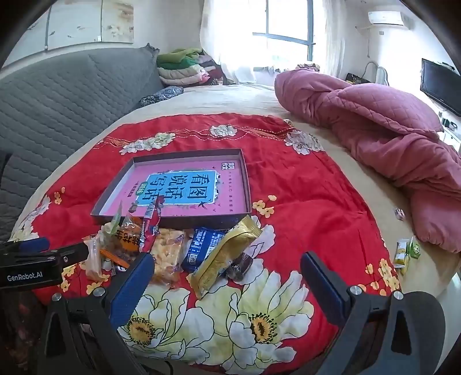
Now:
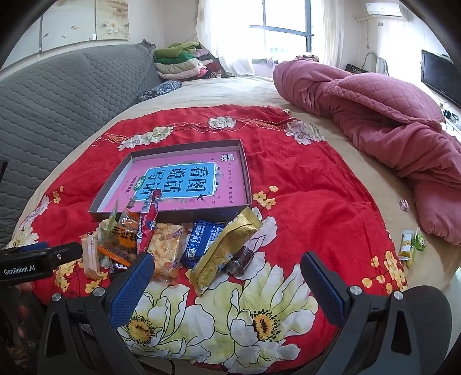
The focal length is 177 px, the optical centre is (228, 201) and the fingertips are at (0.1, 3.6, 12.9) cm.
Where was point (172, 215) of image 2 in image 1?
[174, 221]
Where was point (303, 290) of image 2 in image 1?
[299, 295]
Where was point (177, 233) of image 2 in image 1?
[179, 238]
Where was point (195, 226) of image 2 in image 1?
[196, 233]
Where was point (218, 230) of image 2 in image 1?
[219, 237]
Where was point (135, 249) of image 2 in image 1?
[137, 252]
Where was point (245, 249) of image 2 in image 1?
[245, 255]
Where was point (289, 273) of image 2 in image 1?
[286, 278]
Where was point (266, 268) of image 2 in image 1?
[264, 274]
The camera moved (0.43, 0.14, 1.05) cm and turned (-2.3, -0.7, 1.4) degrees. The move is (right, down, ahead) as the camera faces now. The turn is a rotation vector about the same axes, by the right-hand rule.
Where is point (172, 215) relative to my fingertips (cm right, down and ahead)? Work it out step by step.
Same point in image 1: (174, 221)
Lens distortion: small
With the camera's turn undone = (174, 221) rotated by (2.3, 0.7, -1.4) degrees = (177, 215)
Parallax in x = 177 - 172 = 5 px, too small to triangulate
Depth by eye ≈ 25.9 cm
Right of the camera ≈ -8.5 cm
Down from the camera ≈ 2.1 cm
Offset = (right, down, depth) - fingertips = (-8.5, 2.1, 25.9) - (0.1, 3.6, 12.9) = (-8.6, -1.5, 13.0) cm
Between the fingers? no
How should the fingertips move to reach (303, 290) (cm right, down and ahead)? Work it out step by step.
Same point in image 1: (299, 295)
Lens distortion: too large to triangulate
Depth by eye ≈ 17.5 cm
Right of the camera ≈ 8.7 cm
Down from the camera ≈ 10.4 cm
Offset = (right, down, depth) - fingertips = (8.7, 10.4, 17.5) - (0.1, 3.6, 12.9) = (8.6, 6.8, 4.6) cm
Between the fingers? no
